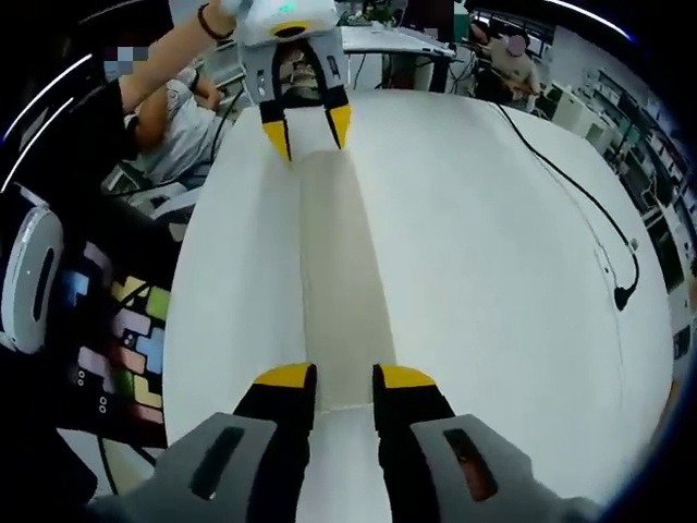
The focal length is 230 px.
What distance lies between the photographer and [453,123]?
0.321 metres

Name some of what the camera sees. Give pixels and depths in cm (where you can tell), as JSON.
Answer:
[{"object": "coloured tiles", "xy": [121, 339]}, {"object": "case", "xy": [340, 274], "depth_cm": 18.3}, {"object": "bench", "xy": [490, 274], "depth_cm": 18.7}, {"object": "cable", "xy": [577, 185]}]

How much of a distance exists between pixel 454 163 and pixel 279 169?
9.08 inches

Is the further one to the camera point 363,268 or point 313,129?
point 313,129

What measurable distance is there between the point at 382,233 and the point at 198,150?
65.5cm

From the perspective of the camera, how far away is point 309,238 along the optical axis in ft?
0.655

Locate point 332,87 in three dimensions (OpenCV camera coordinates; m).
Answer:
(-0.012, -0.163, 0.170)

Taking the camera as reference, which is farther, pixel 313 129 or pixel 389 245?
pixel 313 129

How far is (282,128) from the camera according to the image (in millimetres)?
187

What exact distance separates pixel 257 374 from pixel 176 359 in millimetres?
90

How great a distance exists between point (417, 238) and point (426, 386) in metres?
0.152

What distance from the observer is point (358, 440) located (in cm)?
13.1

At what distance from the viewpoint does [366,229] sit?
0.204 m

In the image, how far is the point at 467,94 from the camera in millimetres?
1259

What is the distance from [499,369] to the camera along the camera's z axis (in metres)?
0.146

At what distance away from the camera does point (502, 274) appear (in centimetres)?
18.6

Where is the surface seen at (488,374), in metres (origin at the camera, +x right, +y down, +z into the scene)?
(0.117, 0.093, 0.146)

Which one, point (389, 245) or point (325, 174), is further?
point (325, 174)
